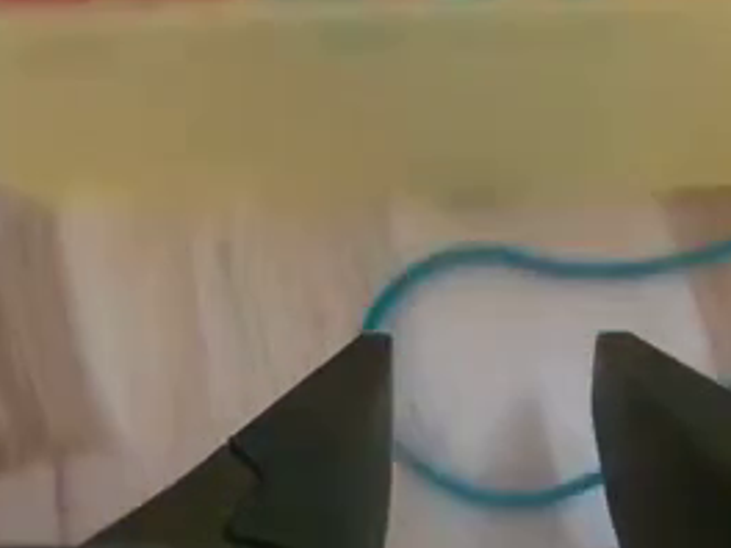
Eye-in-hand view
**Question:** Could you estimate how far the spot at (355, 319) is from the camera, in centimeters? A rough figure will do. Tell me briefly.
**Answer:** Seen from the camera, the spot at (355, 319) lies at a depth of 14 centimeters.

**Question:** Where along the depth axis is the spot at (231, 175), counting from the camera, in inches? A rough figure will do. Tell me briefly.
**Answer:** Seen from the camera, the spot at (231, 175) lies at a depth of 5 inches.

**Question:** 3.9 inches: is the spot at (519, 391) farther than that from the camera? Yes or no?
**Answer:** yes

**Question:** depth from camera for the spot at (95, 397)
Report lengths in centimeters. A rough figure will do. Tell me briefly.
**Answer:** The estimated depth of the spot at (95, 397) from the camera is 14 centimeters.

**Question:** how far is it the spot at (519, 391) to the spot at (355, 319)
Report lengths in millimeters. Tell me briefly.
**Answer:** The straight-line distance between the spot at (519, 391) and the spot at (355, 319) is 27 millimeters.

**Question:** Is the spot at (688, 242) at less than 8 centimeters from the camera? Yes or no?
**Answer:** no

